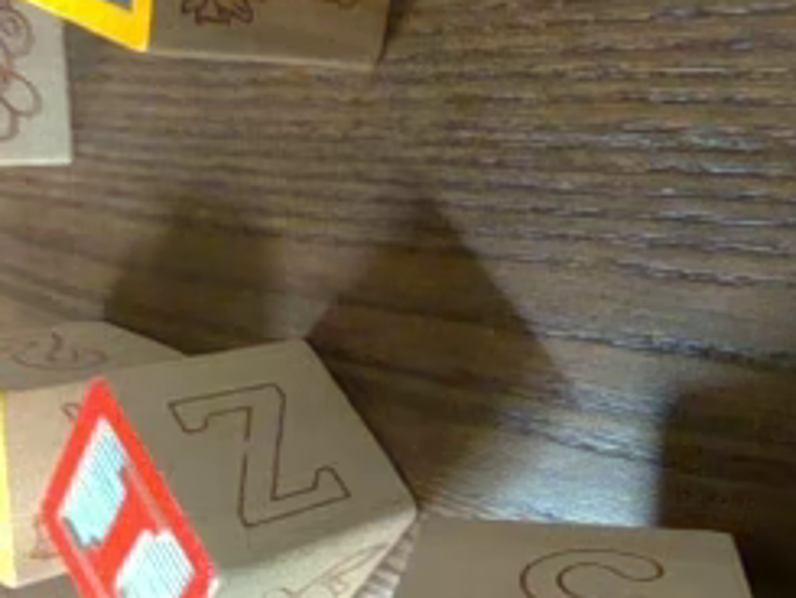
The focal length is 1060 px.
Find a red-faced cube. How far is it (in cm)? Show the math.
Location: (232, 505)
Opposite edges: (74, 575), (360, 421)
Size in the image = sqrt((360 - 74)^2 + (575 - 421)^2) = 325 px
Actual size: about 4.0 cm
Distance from the camera = focal length * actual size / size in the image = 1060 * 4.0 / 325 = 13.0 cm
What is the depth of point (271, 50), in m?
0.112
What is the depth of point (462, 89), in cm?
11.7
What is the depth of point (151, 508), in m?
0.118
